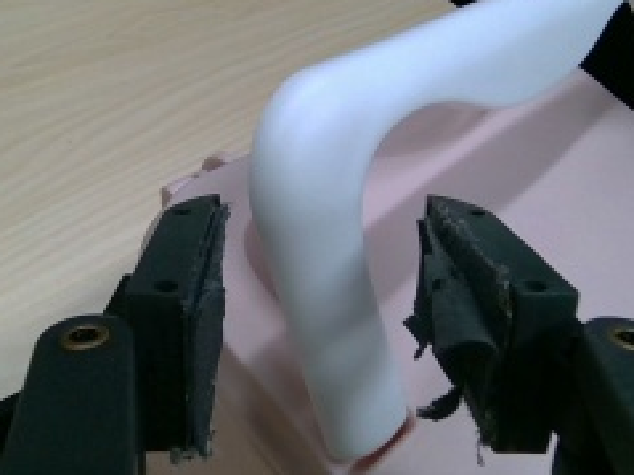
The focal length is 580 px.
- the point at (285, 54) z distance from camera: 0.447m
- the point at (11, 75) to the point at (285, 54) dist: 0.200m
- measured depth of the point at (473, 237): 0.089m
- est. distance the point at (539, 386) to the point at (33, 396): 0.062m
